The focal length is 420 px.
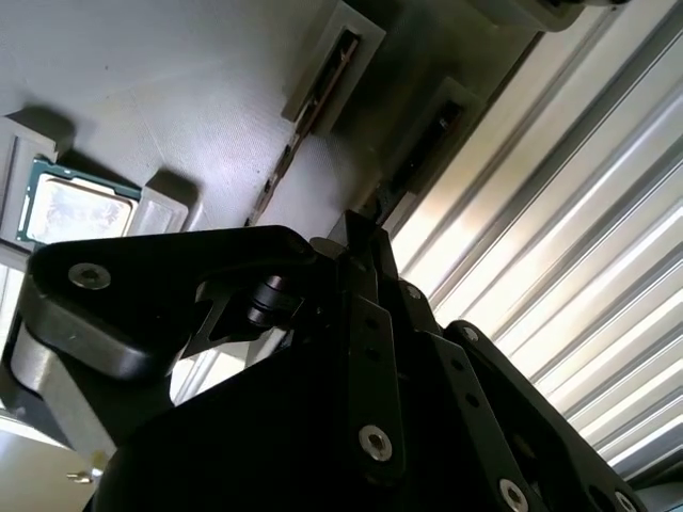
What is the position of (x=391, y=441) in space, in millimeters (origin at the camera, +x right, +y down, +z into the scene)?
(8, 28, 63)

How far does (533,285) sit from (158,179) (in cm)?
16.5

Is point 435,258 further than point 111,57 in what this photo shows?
Yes

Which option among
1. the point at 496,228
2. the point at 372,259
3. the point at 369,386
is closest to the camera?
the point at 369,386

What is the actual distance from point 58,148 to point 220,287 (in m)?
0.096

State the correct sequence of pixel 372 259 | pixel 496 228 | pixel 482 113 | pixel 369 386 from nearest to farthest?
pixel 369 386, pixel 372 259, pixel 482 113, pixel 496 228

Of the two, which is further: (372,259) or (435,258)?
(435,258)

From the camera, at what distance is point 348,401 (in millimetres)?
66

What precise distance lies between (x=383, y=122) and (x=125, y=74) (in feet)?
0.290

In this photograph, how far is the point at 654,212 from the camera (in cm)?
17.4

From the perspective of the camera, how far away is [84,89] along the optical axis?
0.463 ft

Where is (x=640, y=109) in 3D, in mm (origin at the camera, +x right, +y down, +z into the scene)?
(109, -53, 152)

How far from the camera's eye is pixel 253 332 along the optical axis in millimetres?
112

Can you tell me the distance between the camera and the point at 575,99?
0.150 m

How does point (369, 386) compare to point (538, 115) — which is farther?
point (538, 115)

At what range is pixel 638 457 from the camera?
0.266 meters

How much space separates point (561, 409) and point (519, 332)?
0.231 feet

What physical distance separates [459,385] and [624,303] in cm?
16.4

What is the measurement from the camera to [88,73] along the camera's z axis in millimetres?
139

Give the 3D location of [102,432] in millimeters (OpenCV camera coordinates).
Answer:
(-34, 26, 61)

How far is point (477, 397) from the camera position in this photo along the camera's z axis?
81 mm

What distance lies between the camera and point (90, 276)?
72 millimetres

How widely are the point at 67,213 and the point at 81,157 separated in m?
0.021
